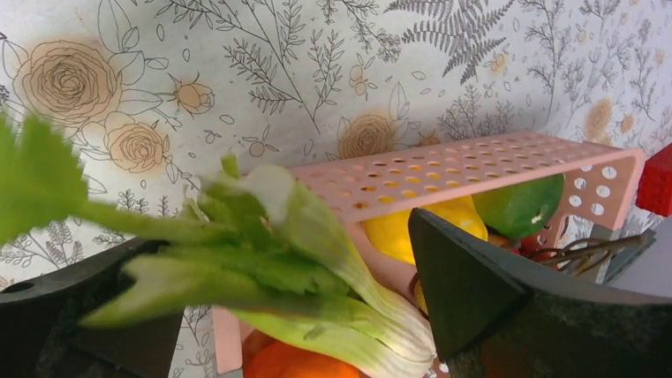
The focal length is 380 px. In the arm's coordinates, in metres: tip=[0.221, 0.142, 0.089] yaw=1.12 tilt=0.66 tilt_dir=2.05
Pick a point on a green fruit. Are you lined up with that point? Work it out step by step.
Green fruit: at (516, 206)
Spot straight below the gripper: (244, 154)
Offset right in the image ≈ 0.176 m
Offset up in the image ≈ -0.049 m
Image right, in the arm's axes = (cos(yaw), sin(yaw)) = (cos(1.12), sin(1.12)) = (0.436, 0.900)
Image up, in the arm's axes = (-sin(yaw), cos(yaw)) = (-0.900, 0.436)
Move = offset right × image right + offset up × image up = 0.176 × (0.436, 0.900) + (-0.049) × (-0.900, 0.436) = (0.121, 0.137) m
Target = tip + move = (0.221, 0.142) + (0.121, 0.137) = (0.342, 0.279) m
Distance to move = √(0.121² + 0.137²) = 0.183 m
Lined up (within 0.02 m)? 0.183 ≥ 0.02, so no
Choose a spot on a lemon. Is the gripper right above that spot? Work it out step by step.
Lemon: at (392, 236)
Spot straight below the gripper: (244, 154)
Offset right in the image ≈ 0.075 m
Offset up in the image ≈ -0.050 m
Image right, in the arm's axes = (cos(yaw), sin(yaw)) = (cos(1.12), sin(1.12)) = (0.436, 0.900)
Image up, in the arm's axes = (-sin(yaw), cos(yaw)) = (-0.900, 0.436)
Move = offset right × image right + offset up × image up = 0.075 × (0.436, 0.900) + (-0.050) × (-0.900, 0.436) = (0.078, 0.046) m
Target = tip + move = (0.221, 0.142) + (0.078, 0.046) = (0.299, 0.188) m
Distance to move = √(0.078² + 0.046²) = 0.091 m
Lined up (within 0.02 m)? 0.091 ≥ 0.02, so no
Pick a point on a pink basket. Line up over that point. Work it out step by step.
Pink basket: at (458, 166)
Spot straight below the gripper: (244, 154)
Offset right in the image ≈ 0.117 m
Offset up in the image ≈ -0.010 m
Image right, in the arm's axes = (cos(yaw), sin(yaw)) = (cos(1.12), sin(1.12)) = (0.436, 0.900)
Image up, in the arm's axes = (-sin(yaw), cos(yaw)) = (-0.900, 0.436)
Move = offset right × image right + offset up × image up = 0.117 × (0.436, 0.900) + (-0.010) × (-0.900, 0.436) = (0.060, 0.101) m
Target = tip + move = (0.221, 0.142) + (0.060, 0.101) = (0.281, 0.243) m
Distance to move = √(0.060² + 0.101²) = 0.117 m
Lined up before the move (within 0.02 m)? 0.117 ≥ 0.02, so no
